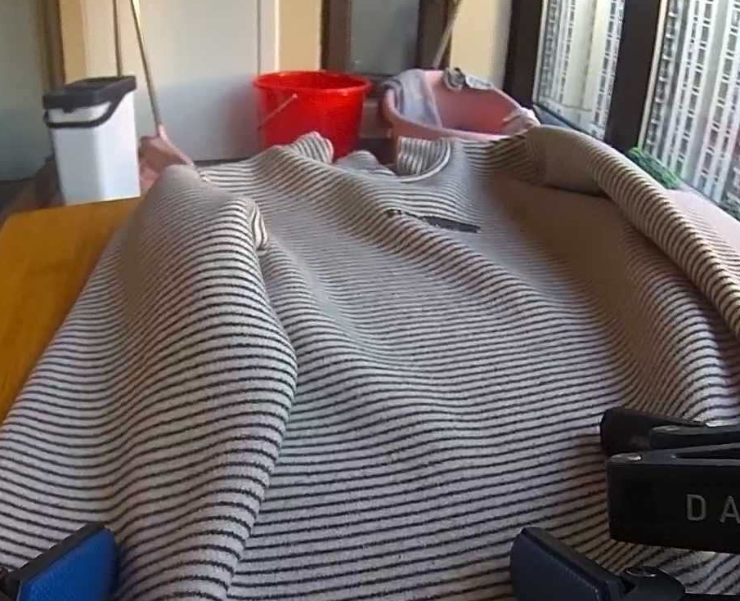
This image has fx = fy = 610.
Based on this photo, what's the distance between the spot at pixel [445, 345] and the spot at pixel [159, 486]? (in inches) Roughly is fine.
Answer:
Approximately 4in.
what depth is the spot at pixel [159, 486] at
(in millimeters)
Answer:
It's roughly 128mm from the lens.
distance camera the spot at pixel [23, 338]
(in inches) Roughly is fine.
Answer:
I'd say 9in.
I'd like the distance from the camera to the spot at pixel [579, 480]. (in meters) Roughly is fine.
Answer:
The spot at pixel [579, 480] sits about 0.16m away.
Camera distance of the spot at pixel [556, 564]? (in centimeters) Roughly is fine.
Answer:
That's 11cm.
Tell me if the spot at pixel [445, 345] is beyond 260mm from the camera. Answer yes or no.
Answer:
no
